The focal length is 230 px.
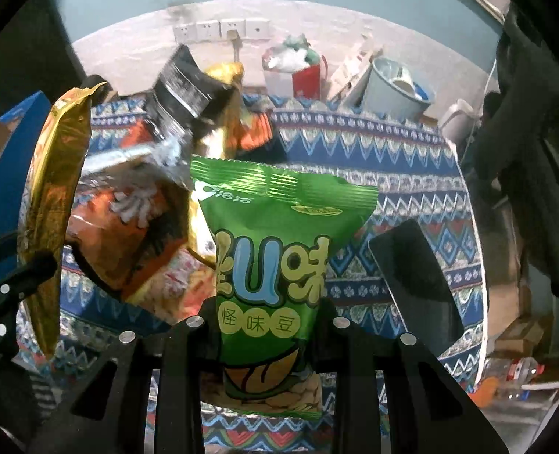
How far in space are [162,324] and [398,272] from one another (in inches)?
9.44

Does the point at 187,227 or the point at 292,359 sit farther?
the point at 187,227

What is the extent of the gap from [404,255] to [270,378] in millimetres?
203

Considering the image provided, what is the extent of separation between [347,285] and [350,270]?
0.054 feet

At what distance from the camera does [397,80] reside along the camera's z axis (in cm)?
48.5

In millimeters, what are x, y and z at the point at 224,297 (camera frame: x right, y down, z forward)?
(-19, 25, 75)

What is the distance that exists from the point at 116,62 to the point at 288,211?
106.5 cm

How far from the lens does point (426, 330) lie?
187 mm

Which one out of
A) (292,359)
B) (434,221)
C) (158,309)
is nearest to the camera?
(292,359)

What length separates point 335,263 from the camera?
0.731 ft

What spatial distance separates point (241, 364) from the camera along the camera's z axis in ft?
0.232

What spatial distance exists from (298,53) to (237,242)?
2.351 ft

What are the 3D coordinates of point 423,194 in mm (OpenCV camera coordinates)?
(184, -41, 245)

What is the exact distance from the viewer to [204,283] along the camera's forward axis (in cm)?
15.8

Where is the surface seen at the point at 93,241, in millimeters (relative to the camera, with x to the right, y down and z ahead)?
(-152, 13, 140)

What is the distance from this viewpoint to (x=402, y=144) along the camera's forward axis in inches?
10.49

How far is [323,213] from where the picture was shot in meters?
0.082

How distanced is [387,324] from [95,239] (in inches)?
11.11

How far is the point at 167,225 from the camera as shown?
18.8 cm

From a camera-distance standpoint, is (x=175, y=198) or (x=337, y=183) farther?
(x=175, y=198)

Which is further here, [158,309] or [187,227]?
[187,227]

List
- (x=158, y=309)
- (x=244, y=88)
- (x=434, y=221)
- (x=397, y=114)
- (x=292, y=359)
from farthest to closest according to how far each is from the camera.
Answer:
(x=244, y=88), (x=397, y=114), (x=434, y=221), (x=158, y=309), (x=292, y=359)

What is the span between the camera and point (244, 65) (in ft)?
2.239
